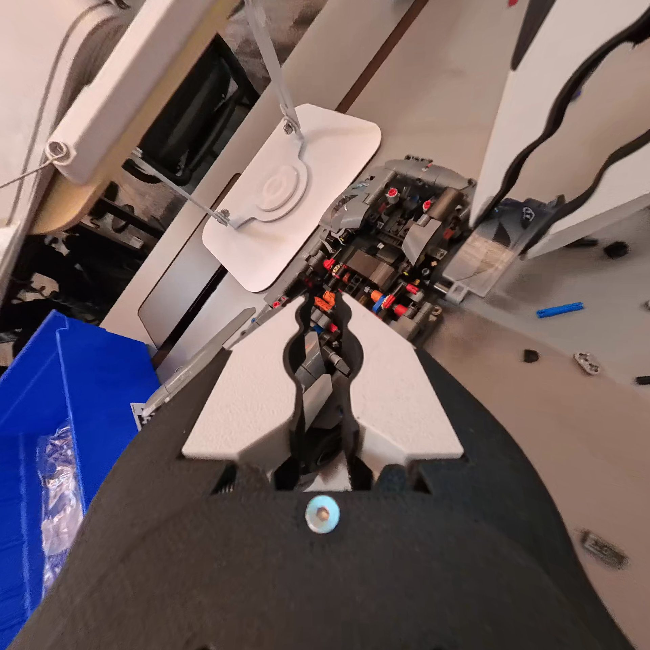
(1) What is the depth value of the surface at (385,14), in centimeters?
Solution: I'd estimate 33 centimeters.
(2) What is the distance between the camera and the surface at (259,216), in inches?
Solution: The depth is 13 inches.
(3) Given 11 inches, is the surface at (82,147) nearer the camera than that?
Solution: Yes
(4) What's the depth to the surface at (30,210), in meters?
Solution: I'd estimate 0.18 meters.
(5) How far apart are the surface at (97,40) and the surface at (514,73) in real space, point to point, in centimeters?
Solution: It's about 22 centimeters.
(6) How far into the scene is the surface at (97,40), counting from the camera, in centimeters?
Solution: Its depth is about 16 centimeters.
